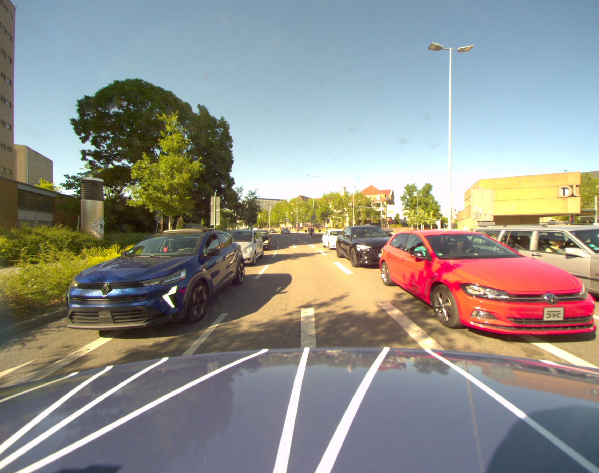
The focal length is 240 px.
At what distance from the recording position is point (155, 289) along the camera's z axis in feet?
11.3

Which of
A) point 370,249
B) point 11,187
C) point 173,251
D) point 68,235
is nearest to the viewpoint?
point 173,251

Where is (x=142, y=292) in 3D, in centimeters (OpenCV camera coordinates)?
(-213, 76, 330)

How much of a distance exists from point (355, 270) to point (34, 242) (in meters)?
13.7

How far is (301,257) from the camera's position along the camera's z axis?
1353cm

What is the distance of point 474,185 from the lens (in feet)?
108

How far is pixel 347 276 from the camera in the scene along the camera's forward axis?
8011mm

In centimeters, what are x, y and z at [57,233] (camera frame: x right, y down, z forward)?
(-1127, -14, 1138)

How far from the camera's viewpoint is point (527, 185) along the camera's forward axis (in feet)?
89.2

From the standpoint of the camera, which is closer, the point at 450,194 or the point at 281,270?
the point at 281,270

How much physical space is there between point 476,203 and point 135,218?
3916cm

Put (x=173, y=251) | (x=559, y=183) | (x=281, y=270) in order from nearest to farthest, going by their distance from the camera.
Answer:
(x=173, y=251)
(x=281, y=270)
(x=559, y=183)

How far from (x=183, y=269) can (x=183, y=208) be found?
6.69 meters

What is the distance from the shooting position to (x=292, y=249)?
60.8 feet

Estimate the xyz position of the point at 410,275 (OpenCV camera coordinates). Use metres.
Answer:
(2.11, 0.74, 4.41)

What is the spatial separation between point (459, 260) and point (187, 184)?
10.3 m

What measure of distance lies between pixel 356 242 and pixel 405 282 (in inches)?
220

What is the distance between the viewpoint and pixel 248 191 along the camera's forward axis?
3319cm

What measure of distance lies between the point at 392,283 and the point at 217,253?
13.3 ft

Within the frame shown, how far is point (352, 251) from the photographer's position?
907 centimetres

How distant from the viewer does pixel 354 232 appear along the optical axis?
1032cm

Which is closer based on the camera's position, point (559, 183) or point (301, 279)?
point (301, 279)

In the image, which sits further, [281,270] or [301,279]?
[281,270]
